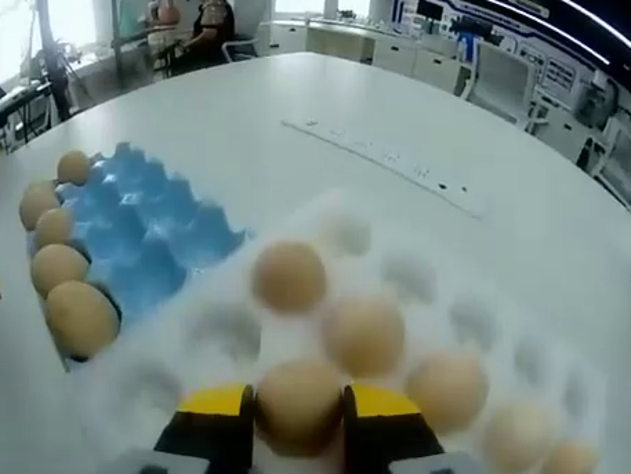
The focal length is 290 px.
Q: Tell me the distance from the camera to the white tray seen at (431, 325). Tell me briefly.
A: Close to 15.2 cm.
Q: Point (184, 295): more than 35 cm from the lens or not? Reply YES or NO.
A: NO
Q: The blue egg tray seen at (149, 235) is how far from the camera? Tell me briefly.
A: Roughly 17.1 cm.
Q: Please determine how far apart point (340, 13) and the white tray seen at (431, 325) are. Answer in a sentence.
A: It comes to 640.7 cm.
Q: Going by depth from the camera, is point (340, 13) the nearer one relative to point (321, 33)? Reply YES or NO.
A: NO
